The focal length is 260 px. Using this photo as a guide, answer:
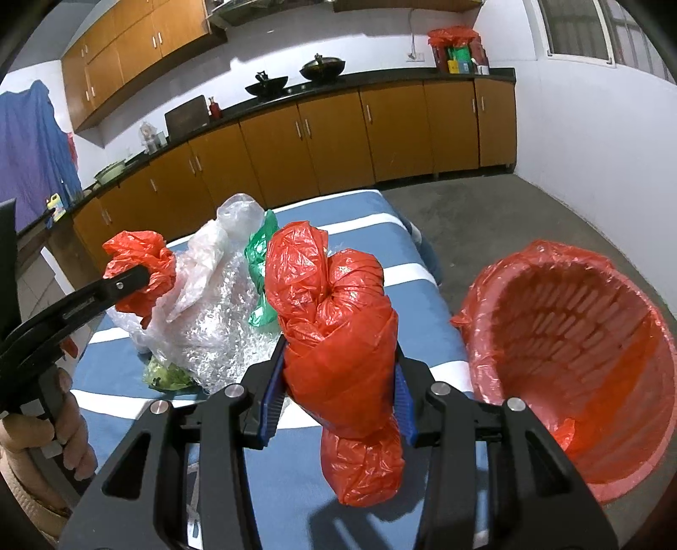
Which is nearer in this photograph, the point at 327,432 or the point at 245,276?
the point at 327,432

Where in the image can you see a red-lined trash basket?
(593, 351)

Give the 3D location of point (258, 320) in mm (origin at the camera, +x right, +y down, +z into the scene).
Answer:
(-68, 38, 214)

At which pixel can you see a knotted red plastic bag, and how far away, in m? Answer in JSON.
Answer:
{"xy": [339, 334], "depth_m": 0.094}

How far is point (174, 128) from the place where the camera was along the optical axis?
159.9 centimetres

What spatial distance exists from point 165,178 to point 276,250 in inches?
74.12

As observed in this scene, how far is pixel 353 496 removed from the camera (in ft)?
0.304

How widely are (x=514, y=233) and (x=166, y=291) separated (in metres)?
1.336

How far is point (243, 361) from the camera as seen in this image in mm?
195

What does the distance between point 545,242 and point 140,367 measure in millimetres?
515

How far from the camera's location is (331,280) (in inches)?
4.57

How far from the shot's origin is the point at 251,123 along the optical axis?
1320mm

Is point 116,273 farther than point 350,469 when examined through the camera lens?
Yes

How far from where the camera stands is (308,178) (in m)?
1.577

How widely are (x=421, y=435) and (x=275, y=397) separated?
0.053m

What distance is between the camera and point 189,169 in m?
1.436

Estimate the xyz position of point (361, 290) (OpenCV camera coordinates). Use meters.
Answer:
(0.010, 0.007, 0.111)

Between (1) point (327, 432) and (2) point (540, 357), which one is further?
(2) point (540, 357)

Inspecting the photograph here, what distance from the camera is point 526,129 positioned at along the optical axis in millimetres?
1235
